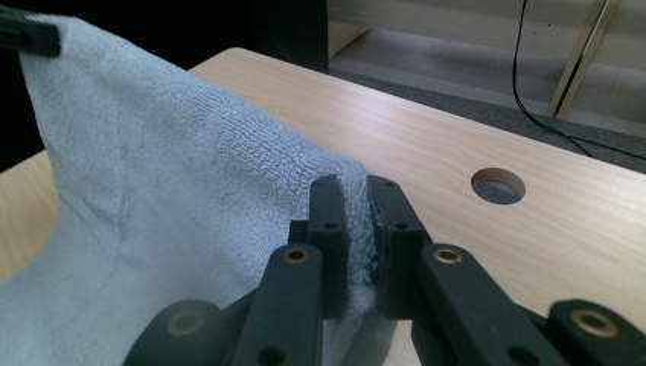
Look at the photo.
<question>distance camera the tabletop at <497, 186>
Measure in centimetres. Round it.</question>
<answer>About 33 centimetres</answer>
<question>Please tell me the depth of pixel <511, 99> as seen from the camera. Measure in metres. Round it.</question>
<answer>About 1.46 metres</answer>
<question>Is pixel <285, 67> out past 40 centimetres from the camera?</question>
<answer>Yep</answer>
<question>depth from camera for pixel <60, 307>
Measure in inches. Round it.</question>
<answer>About 11 inches</answer>
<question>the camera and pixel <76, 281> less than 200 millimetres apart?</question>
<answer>Nope</answer>
